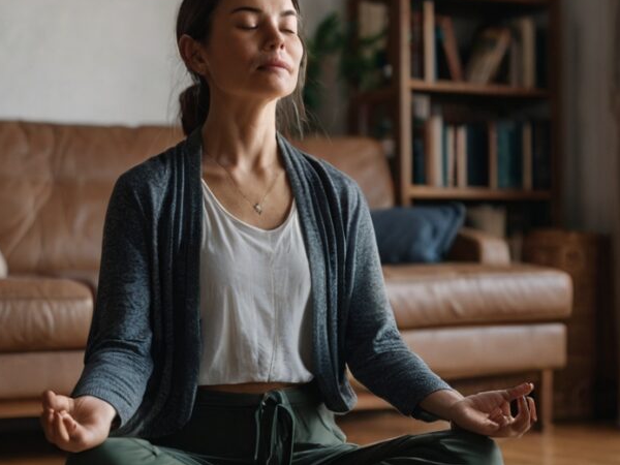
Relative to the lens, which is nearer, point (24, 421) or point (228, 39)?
point (228, 39)

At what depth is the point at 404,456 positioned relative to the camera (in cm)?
175

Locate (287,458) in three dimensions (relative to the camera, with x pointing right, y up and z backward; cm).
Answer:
(-3, -32, -182)

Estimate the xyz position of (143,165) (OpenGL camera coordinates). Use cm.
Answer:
(-25, 10, -190)

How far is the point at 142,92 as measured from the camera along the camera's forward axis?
4.41 metres

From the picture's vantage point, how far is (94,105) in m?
4.33

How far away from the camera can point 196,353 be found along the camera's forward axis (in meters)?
1.80

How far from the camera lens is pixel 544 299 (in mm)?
3756

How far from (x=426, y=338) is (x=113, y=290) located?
186cm

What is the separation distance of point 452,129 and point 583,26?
24.6 inches

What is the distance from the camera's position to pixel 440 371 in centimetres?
358

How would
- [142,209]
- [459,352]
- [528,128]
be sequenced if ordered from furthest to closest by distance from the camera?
[528,128]
[459,352]
[142,209]

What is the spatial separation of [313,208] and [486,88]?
277 cm

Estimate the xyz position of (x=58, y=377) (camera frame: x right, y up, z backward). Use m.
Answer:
(-0.60, -0.35, -3.04)

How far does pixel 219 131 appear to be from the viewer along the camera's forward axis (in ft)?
6.50

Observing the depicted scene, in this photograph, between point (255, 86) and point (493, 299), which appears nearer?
point (255, 86)

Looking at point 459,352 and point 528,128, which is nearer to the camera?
point 459,352

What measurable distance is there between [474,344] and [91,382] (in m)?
2.13

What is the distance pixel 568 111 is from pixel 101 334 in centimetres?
330

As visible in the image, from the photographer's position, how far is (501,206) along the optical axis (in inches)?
190

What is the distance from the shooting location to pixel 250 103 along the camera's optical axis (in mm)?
1940

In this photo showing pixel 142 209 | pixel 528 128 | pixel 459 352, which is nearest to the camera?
pixel 142 209

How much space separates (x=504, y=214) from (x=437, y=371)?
1.25m
